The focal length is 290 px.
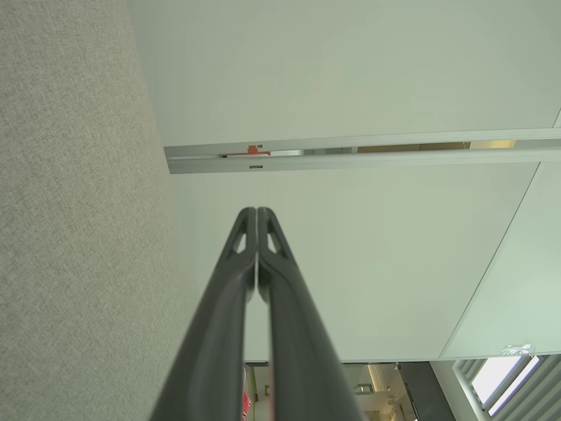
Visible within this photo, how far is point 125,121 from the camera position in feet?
0.92

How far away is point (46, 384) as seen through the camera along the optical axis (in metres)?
0.17

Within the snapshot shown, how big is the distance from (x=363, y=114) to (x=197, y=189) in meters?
0.46

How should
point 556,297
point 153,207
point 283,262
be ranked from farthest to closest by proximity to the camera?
point 556,297, point 153,207, point 283,262

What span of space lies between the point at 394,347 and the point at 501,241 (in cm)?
56.5

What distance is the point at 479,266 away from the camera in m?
0.97

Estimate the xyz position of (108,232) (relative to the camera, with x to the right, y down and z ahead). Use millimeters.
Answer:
(-155, 20, 243)

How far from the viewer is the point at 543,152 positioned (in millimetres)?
755

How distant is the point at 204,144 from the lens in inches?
27.97

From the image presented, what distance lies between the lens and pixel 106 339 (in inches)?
9.34

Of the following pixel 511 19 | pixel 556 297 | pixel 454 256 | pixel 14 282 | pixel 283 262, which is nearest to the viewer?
pixel 283 262

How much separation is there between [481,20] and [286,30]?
39.9 centimetres

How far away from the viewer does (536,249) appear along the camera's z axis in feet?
3.09

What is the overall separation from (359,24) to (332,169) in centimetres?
32.7

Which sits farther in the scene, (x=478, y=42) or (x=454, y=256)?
(x=454, y=256)

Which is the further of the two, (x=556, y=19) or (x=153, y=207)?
(x=556, y=19)

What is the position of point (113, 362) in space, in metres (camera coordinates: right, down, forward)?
(-0.153, 0.140, 0.247)

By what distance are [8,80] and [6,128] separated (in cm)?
2.8

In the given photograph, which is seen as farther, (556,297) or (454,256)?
(556,297)

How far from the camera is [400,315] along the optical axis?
42.60 inches

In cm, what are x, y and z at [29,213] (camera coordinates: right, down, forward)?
(-15.6, 0.2, 15.8)

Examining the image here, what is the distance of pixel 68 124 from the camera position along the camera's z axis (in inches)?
7.60

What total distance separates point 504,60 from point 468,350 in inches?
41.83
